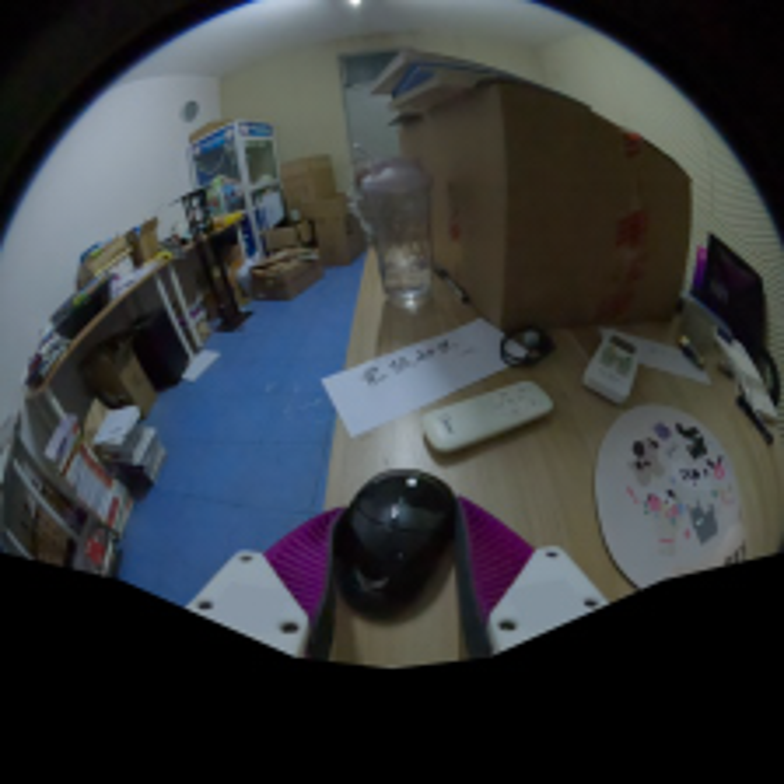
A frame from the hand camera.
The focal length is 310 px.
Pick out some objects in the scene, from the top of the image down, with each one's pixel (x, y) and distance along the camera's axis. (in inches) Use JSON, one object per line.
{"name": "large cardboard box", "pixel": [306, 180], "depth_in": 93.3}
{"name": "clear plastic pitcher", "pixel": [393, 190], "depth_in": 12.3}
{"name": "large cardboard box", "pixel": [337, 232], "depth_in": 105.7}
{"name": "large cardboard box", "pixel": [288, 236], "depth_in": 99.8}
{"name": "large cardboard box", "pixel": [281, 281], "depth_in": 88.9}
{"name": "white paper strip", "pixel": [365, 397], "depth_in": 11.9}
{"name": "white remote control", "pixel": [453, 428], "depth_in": 9.5}

